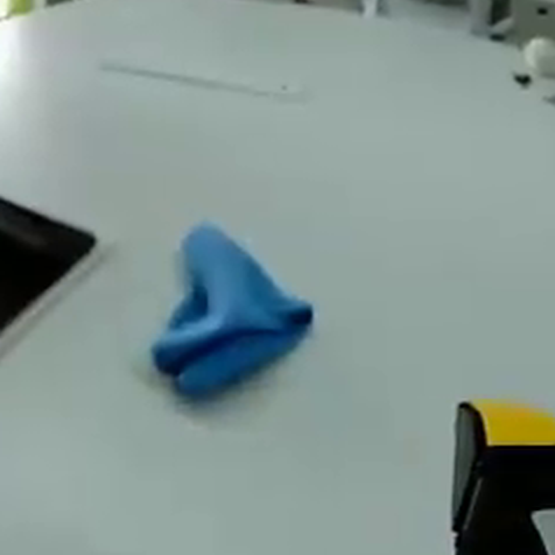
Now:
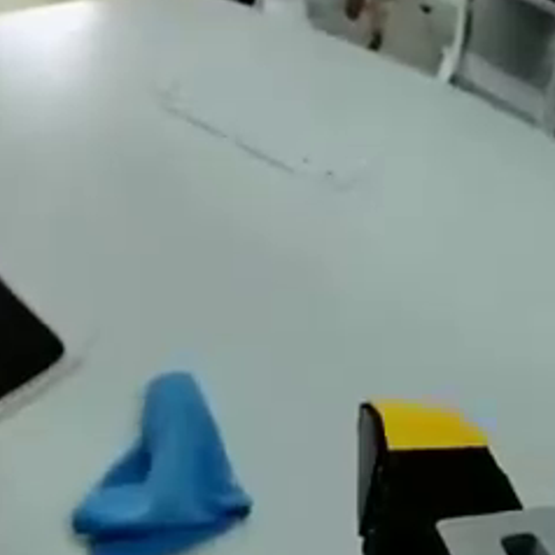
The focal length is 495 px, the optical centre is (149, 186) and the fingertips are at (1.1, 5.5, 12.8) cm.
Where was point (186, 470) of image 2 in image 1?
[243, 288]
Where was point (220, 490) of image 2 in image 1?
[280, 303]
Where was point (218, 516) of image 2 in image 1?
[285, 323]
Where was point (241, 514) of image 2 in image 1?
[305, 321]
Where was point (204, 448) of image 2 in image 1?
[252, 275]
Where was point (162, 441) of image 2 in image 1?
[212, 276]
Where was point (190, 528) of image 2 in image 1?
[263, 334]
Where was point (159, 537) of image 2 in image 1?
[237, 347]
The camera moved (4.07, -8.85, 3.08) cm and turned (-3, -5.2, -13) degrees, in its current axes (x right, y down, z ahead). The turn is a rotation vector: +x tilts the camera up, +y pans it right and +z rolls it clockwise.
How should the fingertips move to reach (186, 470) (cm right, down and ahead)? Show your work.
In image 1: (243, 288)
Lens distortion: too large to triangulate
Depth by eye: about 21.6 cm
Right of the camera: about 1.8 cm
Down from the camera: about 14.1 cm
From the fingertips = (right, down, depth) - fingertips = (1.8, 14.1, 21.6) - (1.1, 5.5, 12.8) = (0.7, 8.6, 8.8) cm
Is that point where the fingertips would close? no
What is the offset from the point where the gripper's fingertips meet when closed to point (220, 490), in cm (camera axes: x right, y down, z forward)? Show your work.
In image 1: (280, 303)
Lens distortion: too large to triangulate
Depth by eye: about 21.5 cm
Right of the camera: about 3.6 cm
Down from the camera: about 15.4 cm
From the fingertips = (right, down, depth) - fingertips = (3.6, 15.4, 21.5) - (1.1, 5.5, 12.8) = (2.5, 9.9, 8.7) cm
Is that point where the fingertips would close? no
